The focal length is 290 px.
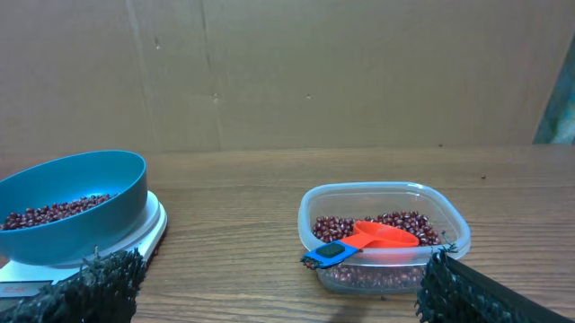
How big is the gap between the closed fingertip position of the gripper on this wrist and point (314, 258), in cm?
12.7

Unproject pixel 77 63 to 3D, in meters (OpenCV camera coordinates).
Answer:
(-0.417, -0.195, 0.580)

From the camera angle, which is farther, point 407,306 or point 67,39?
point 67,39

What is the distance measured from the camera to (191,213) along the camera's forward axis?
0.44 meters

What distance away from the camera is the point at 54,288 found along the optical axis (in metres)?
0.07

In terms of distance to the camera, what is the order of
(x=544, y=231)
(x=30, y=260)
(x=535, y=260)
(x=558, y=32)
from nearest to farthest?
(x=30, y=260) → (x=535, y=260) → (x=544, y=231) → (x=558, y=32)

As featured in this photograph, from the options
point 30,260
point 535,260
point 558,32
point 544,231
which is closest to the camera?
point 30,260

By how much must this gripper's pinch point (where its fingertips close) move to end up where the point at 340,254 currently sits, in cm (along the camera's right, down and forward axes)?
(4.4, 3.9, 13.3)

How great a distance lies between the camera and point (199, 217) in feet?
1.40

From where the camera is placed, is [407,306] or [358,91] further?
[358,91]

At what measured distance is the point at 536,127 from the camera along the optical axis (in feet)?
1.94

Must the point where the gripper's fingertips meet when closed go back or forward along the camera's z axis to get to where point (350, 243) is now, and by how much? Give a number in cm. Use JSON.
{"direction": "forward", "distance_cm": 15.3}

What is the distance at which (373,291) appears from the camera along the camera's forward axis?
0.29 m

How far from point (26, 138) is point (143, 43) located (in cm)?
37.3

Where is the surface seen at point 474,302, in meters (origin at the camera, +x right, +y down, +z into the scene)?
(0.047, 0.035, 0.071)

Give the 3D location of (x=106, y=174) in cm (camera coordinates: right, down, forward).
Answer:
(-24.7, 2.0, 40.0)

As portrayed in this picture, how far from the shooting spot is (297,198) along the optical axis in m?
0.46

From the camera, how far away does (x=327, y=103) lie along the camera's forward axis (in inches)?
23.29

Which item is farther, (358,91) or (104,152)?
(358,91)

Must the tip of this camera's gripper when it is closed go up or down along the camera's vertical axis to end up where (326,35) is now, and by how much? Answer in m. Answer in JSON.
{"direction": "up", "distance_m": 0.266}

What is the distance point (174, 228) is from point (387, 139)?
0.45 meters

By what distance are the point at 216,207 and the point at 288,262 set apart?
160mm

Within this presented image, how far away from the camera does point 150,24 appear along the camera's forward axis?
54.4cm

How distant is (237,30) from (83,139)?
1.406 feet

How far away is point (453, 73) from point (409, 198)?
13.70 inches

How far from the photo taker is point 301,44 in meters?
0.55

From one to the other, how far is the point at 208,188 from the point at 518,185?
50.6 cm
